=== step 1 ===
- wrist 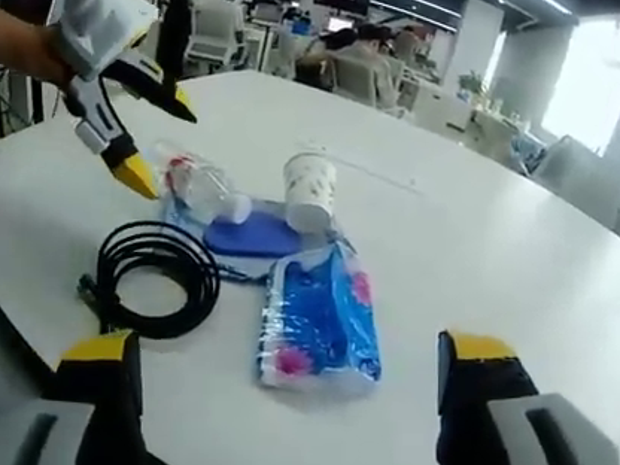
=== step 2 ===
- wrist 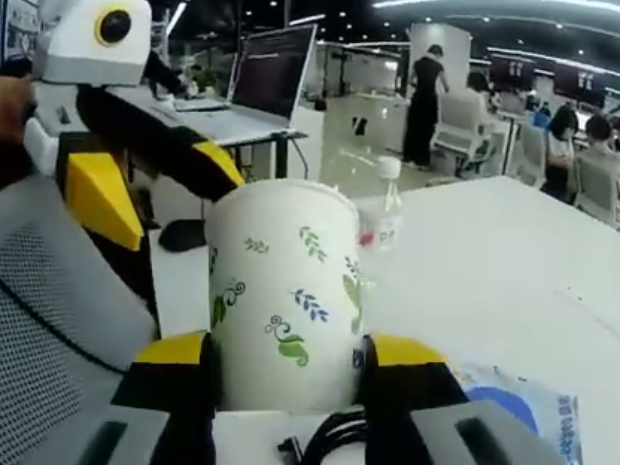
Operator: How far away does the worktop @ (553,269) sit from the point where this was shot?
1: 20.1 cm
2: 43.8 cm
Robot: 2
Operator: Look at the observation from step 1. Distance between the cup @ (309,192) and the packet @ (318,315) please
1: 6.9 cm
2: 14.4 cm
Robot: 2
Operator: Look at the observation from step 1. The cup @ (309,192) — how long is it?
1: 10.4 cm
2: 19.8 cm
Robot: 1
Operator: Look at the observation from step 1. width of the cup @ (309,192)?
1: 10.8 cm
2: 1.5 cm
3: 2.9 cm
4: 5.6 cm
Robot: 4
